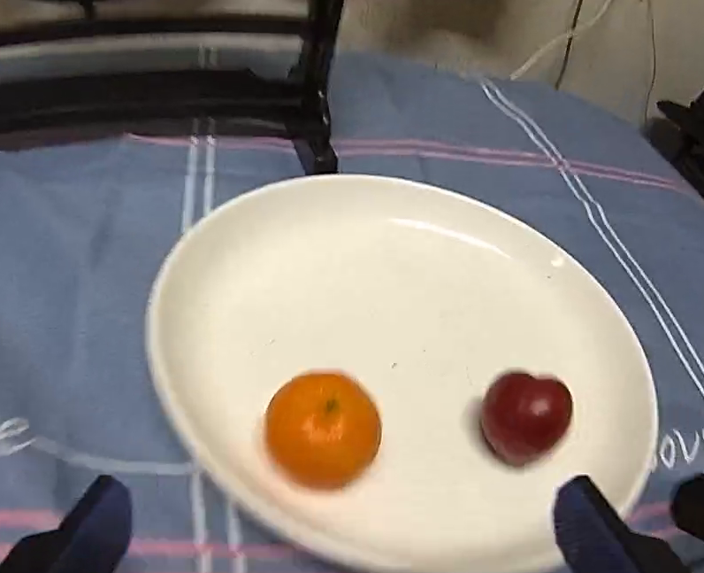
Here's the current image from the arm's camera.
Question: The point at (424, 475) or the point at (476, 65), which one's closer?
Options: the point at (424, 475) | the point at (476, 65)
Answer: the point at (424, 475)

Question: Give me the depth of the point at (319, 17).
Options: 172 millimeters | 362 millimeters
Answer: 362 millimeters

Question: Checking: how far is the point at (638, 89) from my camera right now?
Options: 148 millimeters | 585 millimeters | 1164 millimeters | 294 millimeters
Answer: 1164 millimeters

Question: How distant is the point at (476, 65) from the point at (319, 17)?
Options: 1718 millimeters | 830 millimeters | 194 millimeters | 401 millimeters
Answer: 830 millimeters

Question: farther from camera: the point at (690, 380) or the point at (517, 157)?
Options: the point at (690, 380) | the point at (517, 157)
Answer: the point at (517, 157)

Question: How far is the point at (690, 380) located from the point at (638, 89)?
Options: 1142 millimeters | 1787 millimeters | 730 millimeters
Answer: 1142 millimeters

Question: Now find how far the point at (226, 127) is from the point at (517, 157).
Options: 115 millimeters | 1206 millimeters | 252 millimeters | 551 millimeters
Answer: 252 millimeters

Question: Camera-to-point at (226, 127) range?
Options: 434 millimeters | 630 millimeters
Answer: 434 millimeters

